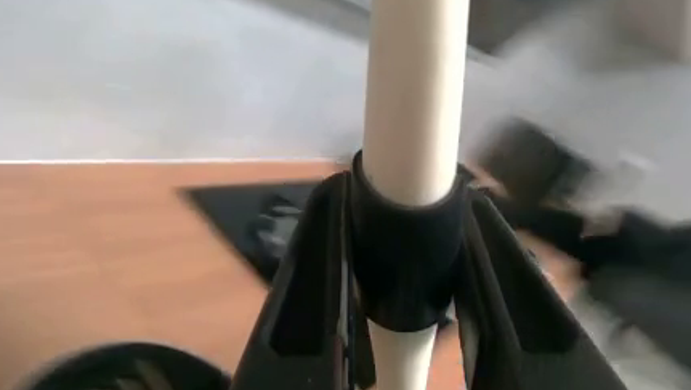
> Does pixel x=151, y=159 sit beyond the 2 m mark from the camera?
nope
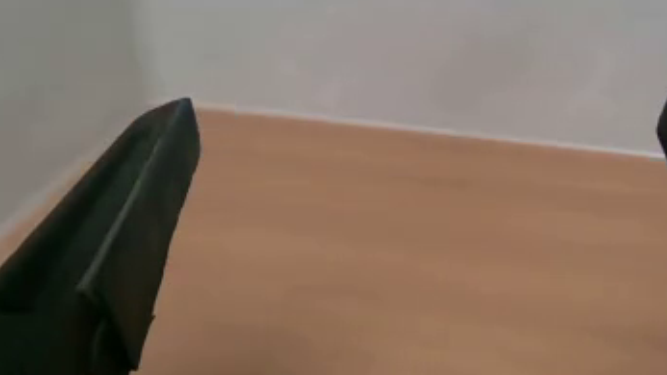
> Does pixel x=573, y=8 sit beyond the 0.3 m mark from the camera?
yep
